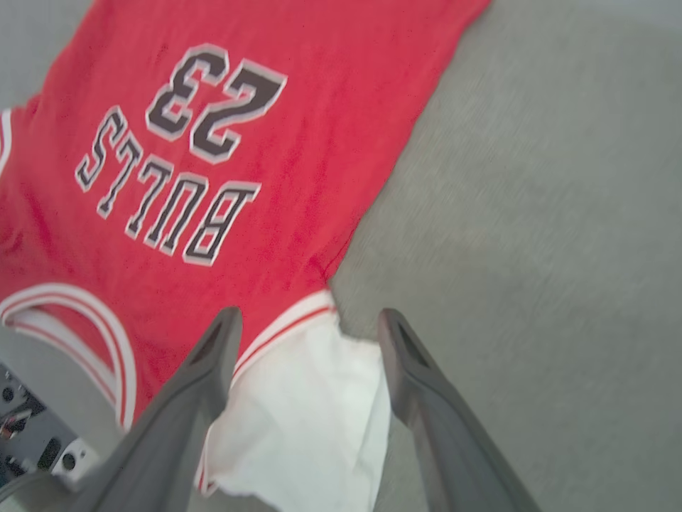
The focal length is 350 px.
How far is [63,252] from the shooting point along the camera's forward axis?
0.869 ft

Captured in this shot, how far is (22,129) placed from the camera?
0.993 feet

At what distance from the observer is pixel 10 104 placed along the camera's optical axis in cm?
31.7

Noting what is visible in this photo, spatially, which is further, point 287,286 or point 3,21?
point 3,21

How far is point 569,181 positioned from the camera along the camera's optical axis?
9.22 inches

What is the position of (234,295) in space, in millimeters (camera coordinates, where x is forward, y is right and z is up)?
(230, -72, -26)

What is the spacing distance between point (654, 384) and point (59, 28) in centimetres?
56.3

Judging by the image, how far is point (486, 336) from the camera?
0.214 metres

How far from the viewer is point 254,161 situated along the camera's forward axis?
10.07 inches

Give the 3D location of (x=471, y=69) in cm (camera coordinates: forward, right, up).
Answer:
(26.3, 9.0, 13.0)

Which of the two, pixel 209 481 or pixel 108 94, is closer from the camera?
pixel 209 481

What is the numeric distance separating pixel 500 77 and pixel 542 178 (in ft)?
0.258

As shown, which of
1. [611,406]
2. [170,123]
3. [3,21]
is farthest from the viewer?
[3,21]

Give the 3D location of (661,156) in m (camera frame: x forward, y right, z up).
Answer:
(0.236, 0.200, 0.062)

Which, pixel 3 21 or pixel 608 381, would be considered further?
pixel 3 21

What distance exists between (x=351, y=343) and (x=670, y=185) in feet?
0.714

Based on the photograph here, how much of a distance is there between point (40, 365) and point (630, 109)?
0.468 m

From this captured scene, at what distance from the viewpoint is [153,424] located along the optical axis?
0.208 ft

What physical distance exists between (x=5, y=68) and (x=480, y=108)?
0.457m

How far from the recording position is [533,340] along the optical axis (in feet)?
0.692

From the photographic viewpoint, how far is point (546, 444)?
19.6 cm

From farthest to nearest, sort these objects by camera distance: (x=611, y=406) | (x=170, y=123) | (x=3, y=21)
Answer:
(x=3, y=21) → (x=170, y=123) → (x=611, y=406)

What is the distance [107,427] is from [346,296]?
0.663 ft
